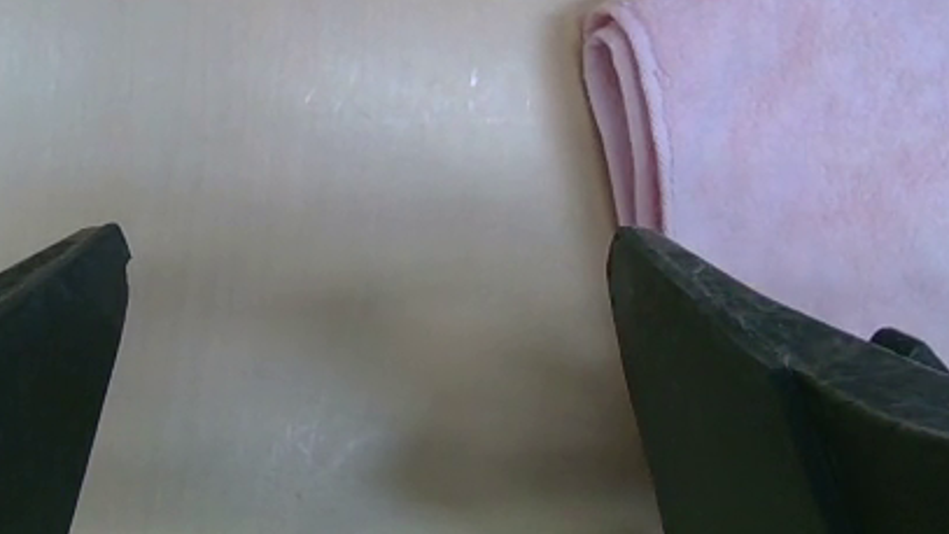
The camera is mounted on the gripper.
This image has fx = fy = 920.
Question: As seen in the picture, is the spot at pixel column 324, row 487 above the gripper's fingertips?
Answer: No.

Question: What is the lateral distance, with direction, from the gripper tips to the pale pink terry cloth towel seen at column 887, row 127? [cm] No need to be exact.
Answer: From here, 18 cm to the right.

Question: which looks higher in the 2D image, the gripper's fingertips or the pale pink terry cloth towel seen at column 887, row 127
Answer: In the 2D image, the pale pink terry cloth towel seen at column 887, row 127 appears higher than the gripper's fingertips.

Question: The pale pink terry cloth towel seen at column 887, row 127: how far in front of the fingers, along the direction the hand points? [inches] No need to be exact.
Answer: About 5 in.

